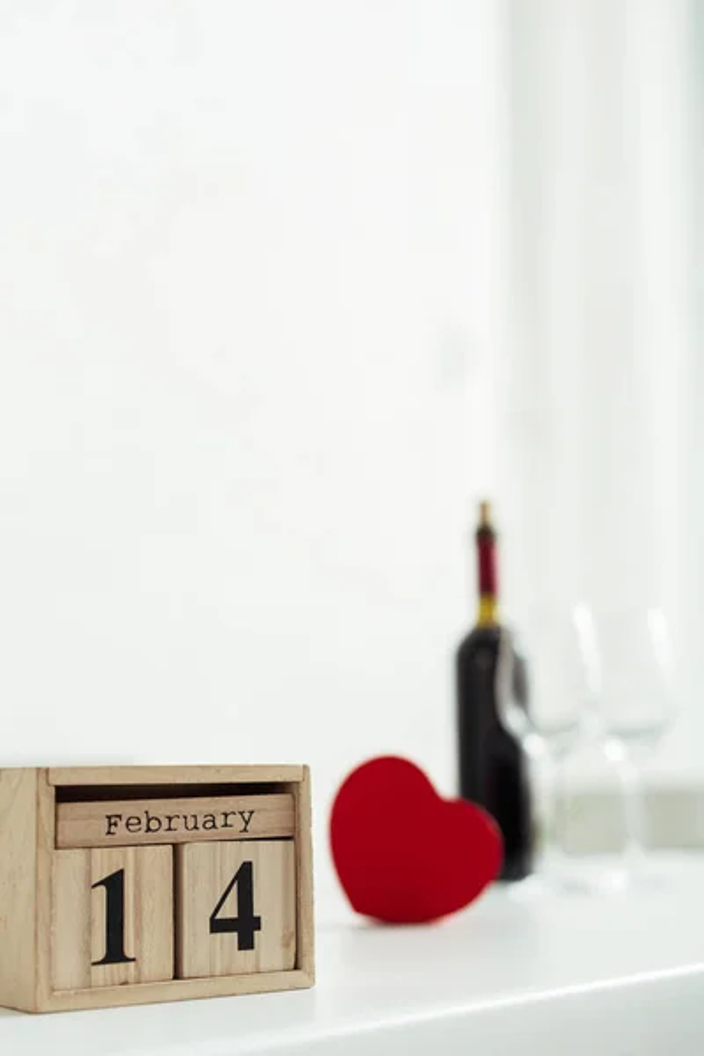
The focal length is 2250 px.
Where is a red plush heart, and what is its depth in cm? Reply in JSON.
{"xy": [409, 845], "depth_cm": 135.3}
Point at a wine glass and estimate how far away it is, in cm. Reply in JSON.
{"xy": [550, 710], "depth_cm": 161.2}
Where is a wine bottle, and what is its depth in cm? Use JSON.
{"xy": [484, 724], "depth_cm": 163.5}
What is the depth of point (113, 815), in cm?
105.1
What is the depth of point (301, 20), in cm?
165.1
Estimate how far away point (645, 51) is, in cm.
219.2
